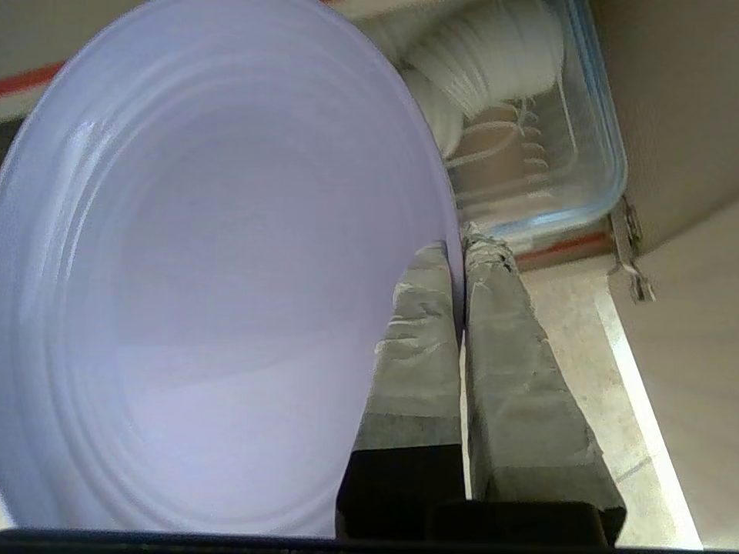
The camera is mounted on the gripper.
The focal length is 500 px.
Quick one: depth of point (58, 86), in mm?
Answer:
Estimated at 191 millimeters.
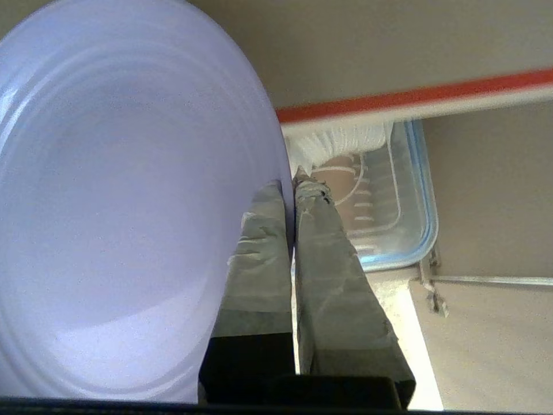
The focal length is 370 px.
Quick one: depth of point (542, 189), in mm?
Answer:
Estimated at 249 millimeters.
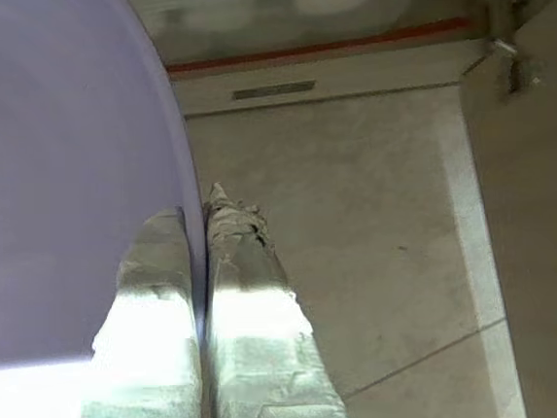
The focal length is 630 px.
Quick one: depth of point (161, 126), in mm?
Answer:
Estimated at 132 millimeters.
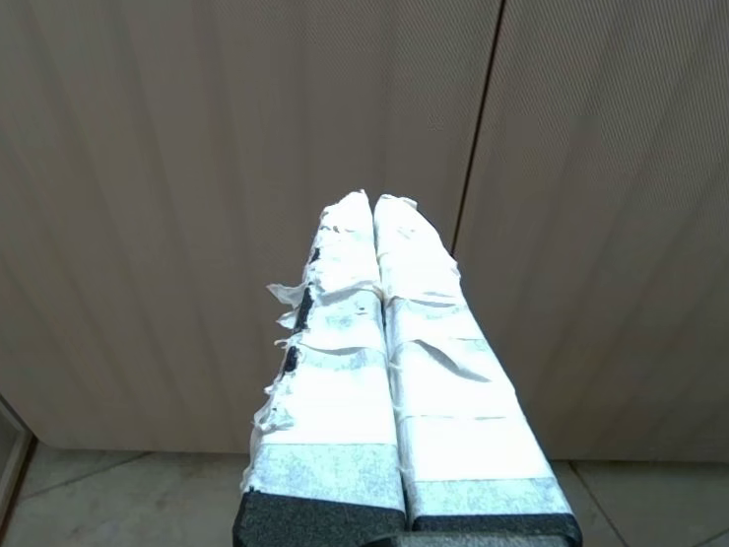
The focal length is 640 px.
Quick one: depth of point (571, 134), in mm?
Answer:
Estimated at 372 millimeters.
